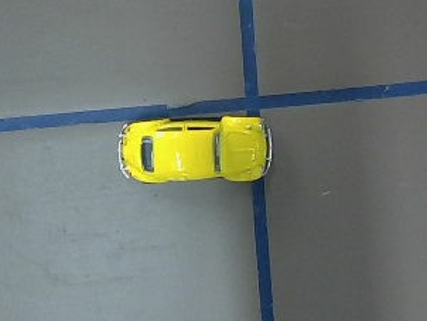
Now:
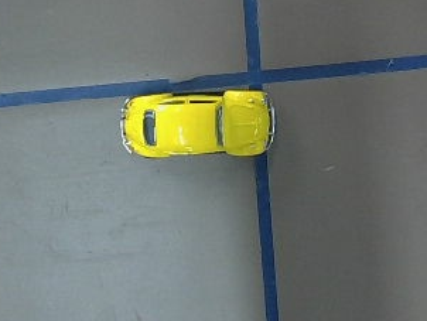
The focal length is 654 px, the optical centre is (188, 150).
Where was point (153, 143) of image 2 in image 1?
[151, 169]
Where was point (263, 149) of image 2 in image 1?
[260, 174]
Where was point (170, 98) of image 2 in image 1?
[168, 124]
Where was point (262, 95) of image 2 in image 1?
[259, 121]
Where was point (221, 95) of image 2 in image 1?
[218, 121]
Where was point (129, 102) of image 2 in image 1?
[127, 128]
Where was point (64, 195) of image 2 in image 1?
[62, 220]
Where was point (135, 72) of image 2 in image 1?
[133, 98]
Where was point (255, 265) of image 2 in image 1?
[252, 288]
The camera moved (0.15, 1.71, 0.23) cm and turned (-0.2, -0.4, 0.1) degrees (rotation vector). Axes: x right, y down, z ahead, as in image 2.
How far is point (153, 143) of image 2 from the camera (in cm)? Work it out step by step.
Match in image 1: (151, 169)
Lens distortion: small
With the camera's turn undone = (151, 169) rotated by (0.2, 0.4, -0.1) degrees = (156, 167)
Disparity in y = 167 - 143 = 24 px
Pixels from centre = 167 - 150 = 17 px
Depth = (focal length · move down - pixels from centre · move ahead) / disparity = (654 · 1.71 - 17 · 0.23) / 24 = (1118.34 - 3.91) / 24 = 1114.43 / 24 = 46.4 cm
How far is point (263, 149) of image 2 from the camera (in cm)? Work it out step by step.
Match in image 1: (260, 174)
Lens distortion: small
With the camera's turn undone = (260, 174) rotated by (0.2, 0.4, -0.1) degrees = (265, 172)
Disparity in y = 172 - 149 = 23 px
Pixels from centre = 172 - 150 = 22 px
Depth = (focal length · move down - pixels from centre · move ahead) / disparity = (654 · 1.71 - 22 · 0.23) / 23 = (1118.34 - 5.06) / 23 = 1113.28 / 23 = 48.4 cm
